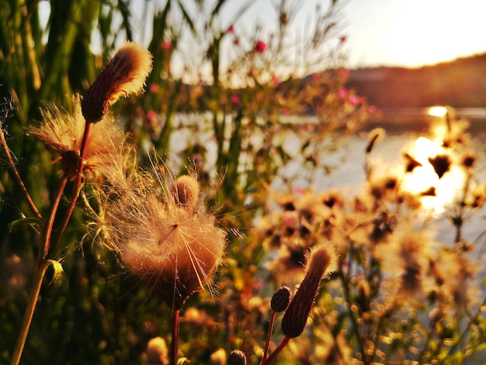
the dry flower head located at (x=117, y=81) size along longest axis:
0.020 m.
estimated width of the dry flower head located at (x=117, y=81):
0.009 m.
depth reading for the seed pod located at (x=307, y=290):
0.150 m.
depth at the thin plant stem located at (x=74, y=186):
0.149 m.
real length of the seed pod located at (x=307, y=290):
0.022 m.
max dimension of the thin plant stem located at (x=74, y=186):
0.029 m.
